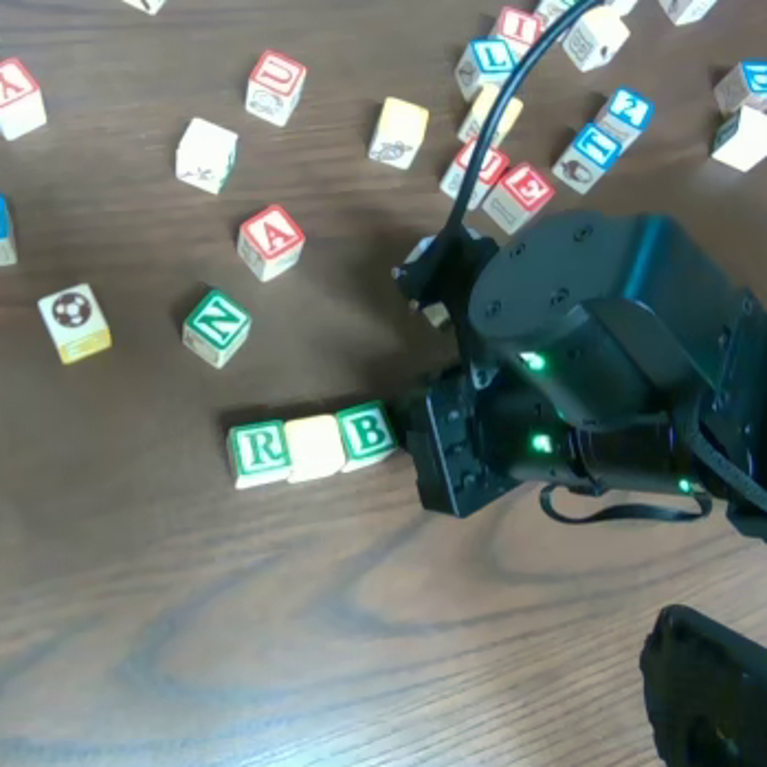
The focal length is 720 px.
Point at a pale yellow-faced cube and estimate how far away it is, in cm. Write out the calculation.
Pixel: (401, 130)
Edge pixels: (390, 162), (409, 104)
Apparent size = sqrt((409 - 390)^2 + (162 - 104)^2) = 61 px
Actual size: about 3.9 cm
Depth = focal length * actual size / apparent size = 720 * 3.9 / 61 = 46.0 cm
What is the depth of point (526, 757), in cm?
39.7
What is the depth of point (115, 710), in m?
0.368
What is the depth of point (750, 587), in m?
0.452
